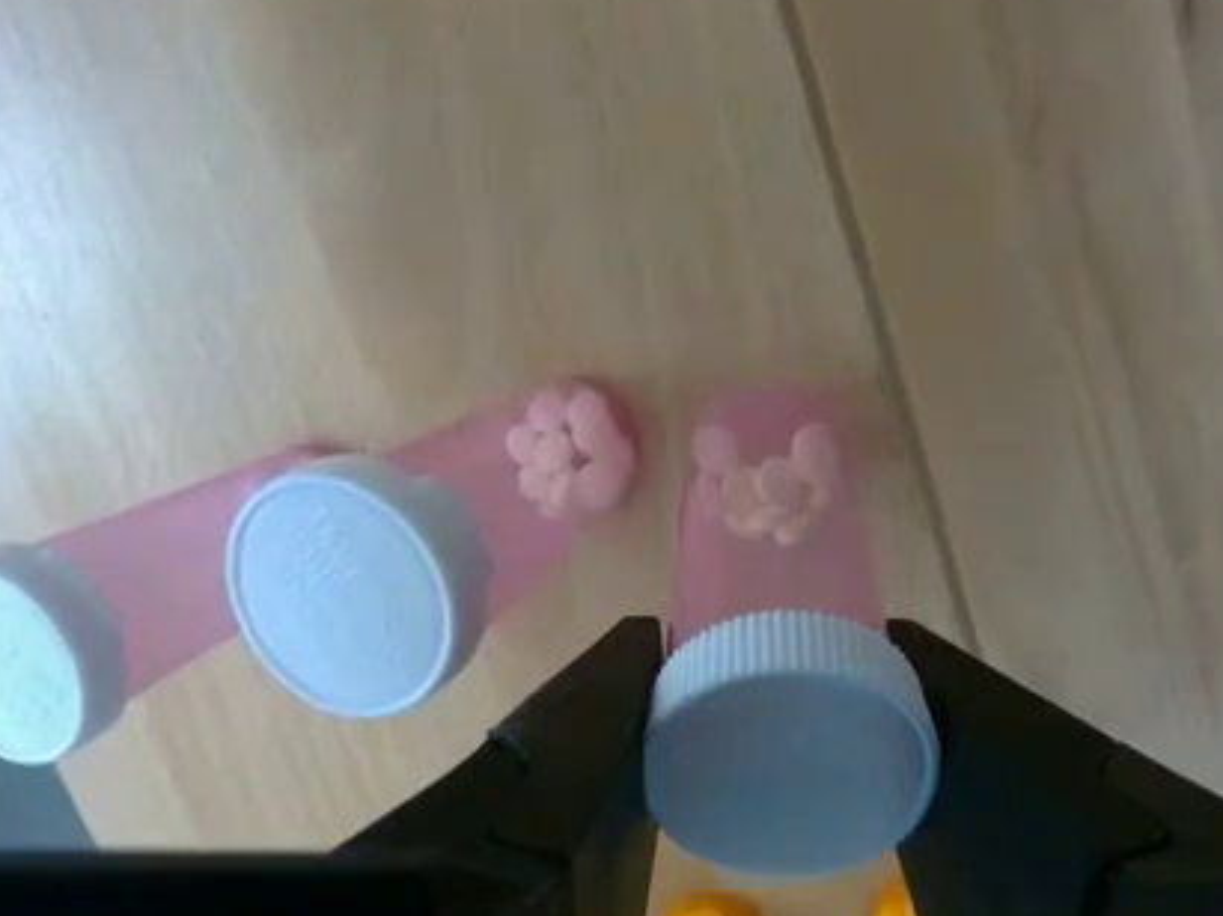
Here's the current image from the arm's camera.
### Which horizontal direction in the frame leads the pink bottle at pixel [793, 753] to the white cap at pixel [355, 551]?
left

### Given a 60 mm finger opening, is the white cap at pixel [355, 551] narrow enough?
yes

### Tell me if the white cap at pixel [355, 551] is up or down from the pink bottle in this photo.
up

